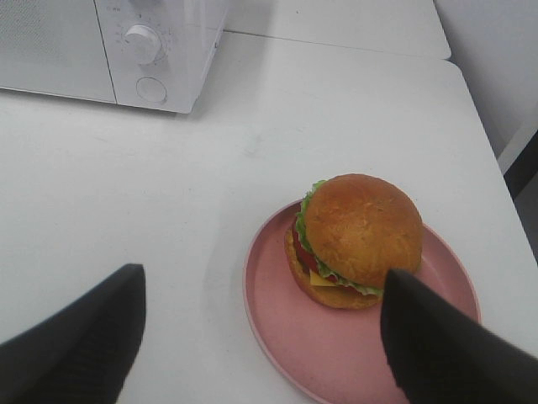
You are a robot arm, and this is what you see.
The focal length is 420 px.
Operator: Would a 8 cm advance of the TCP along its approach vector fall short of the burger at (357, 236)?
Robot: yes
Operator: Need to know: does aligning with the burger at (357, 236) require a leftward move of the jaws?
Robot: no
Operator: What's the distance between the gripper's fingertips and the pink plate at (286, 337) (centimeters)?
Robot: 24.3
